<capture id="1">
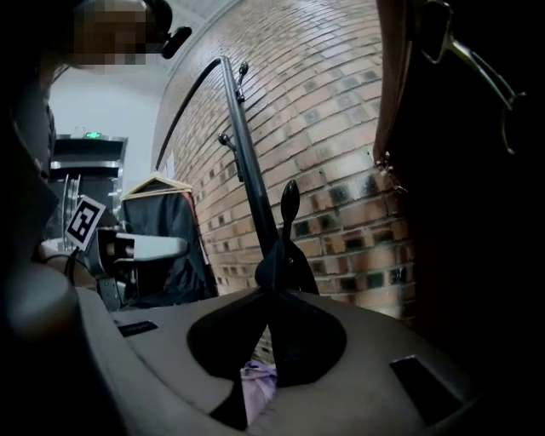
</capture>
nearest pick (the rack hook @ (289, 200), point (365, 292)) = rack hook @ (289, 200)
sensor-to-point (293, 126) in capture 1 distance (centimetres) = 35
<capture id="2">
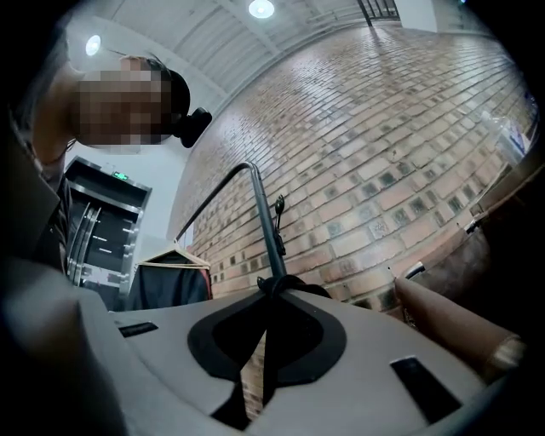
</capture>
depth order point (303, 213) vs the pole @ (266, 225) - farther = point (303, 213)
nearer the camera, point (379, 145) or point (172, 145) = point (379, 145)
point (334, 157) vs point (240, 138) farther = point (240, 138)
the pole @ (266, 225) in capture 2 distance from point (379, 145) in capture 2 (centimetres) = 50
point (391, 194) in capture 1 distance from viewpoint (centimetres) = 24
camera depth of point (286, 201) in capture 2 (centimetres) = 54
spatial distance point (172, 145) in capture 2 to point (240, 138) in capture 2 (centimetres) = 351
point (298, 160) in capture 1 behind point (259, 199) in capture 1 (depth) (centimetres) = 20
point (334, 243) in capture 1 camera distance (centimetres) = 32
